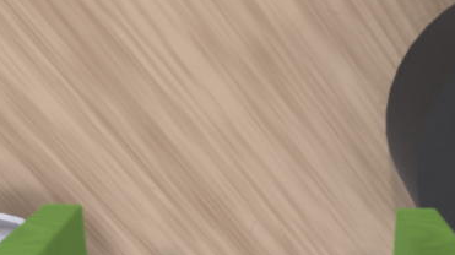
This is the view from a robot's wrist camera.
the roll of tape at <453, 120> separation from fingertips (cm): 8.2
end effector tip to the spot at <426, 3> distance (cm): 12.6
the spot at <307, 72> horizontal side vs hand: right
